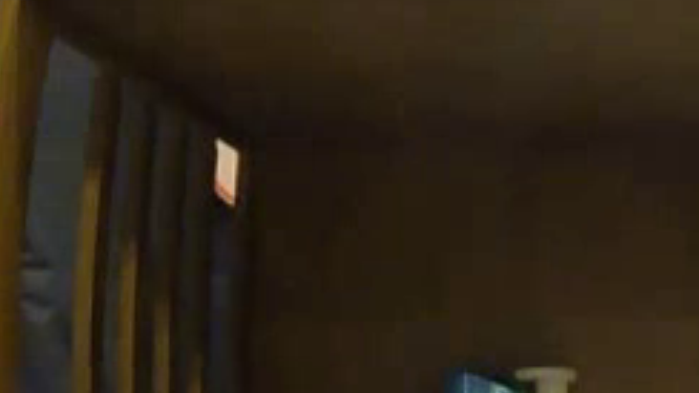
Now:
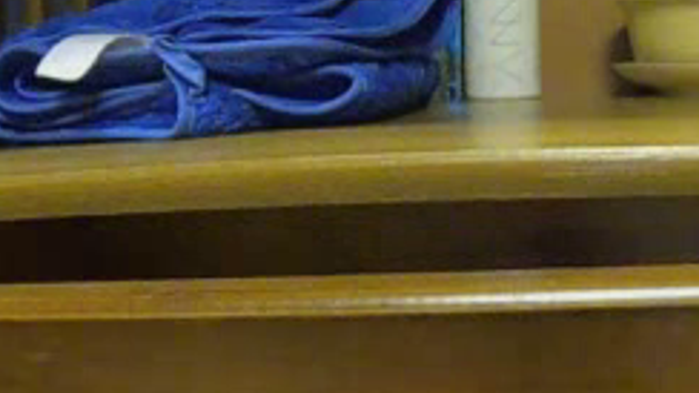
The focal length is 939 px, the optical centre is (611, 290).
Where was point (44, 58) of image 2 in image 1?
out of view
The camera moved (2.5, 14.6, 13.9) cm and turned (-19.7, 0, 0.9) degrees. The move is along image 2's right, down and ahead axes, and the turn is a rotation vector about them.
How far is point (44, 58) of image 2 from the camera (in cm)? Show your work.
Match in image 1: out of view, so can't triangulate
Depth ≈ 31.0 cm
